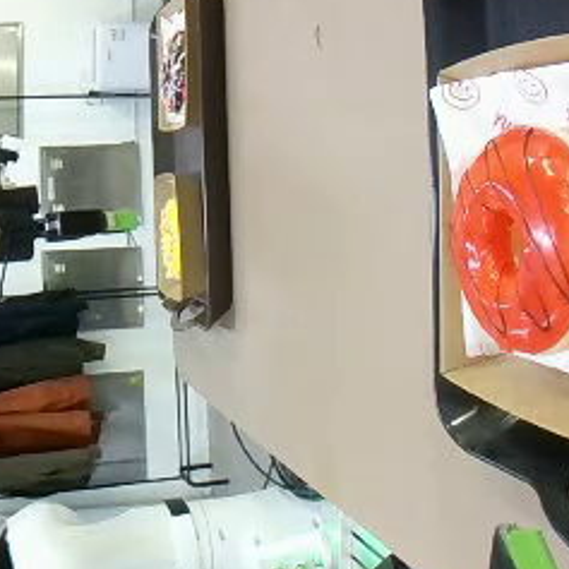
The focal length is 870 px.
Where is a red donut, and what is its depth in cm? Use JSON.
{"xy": [536, 231], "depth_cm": 31.8}
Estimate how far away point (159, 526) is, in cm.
104.1
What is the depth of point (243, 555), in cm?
102.9
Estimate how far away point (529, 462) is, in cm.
36.9
